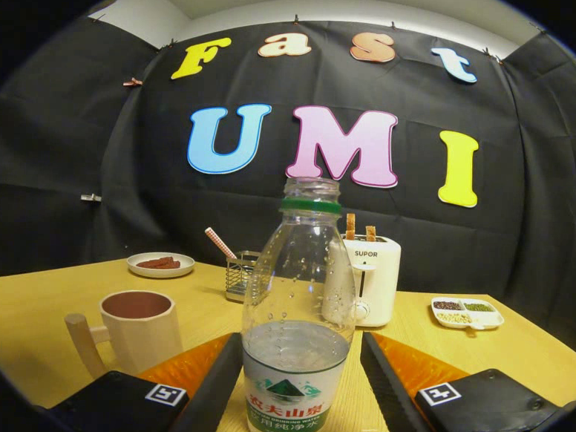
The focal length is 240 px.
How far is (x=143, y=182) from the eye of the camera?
925 mm

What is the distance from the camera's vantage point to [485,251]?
602 mm

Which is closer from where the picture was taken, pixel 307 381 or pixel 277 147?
pixel 307 381

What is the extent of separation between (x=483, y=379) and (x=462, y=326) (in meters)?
0.39

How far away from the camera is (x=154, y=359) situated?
6.50 inches

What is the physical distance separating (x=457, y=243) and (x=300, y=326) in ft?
2.44

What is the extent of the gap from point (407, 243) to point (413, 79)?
715 millimetres

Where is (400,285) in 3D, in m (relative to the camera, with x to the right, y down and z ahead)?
(0.347, 0.241, 0.665)

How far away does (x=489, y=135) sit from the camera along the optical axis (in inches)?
24.11

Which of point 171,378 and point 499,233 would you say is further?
point 499,233

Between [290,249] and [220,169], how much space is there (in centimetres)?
77.9

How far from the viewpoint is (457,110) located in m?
0.65

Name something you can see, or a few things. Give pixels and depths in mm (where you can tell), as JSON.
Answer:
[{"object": "white toaster", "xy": [376, 280], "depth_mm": 349}, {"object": "bottle", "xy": [299, 318], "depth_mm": 108}, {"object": "striped straw", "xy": [219, 243], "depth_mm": 464}, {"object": "wooden table", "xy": [38, 325]}, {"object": "cream mug", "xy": [139, 327], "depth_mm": 162}, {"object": "wire mesh holder", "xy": [240, 275]}]

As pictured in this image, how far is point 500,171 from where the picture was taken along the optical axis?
598mm

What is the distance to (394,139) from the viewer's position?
69.7cm

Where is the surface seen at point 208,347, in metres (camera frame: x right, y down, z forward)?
(-0.047, 0.083, 0.113)

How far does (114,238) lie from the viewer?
93.4 cm

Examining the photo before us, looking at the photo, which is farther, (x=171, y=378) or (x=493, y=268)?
(x=493, y=268)
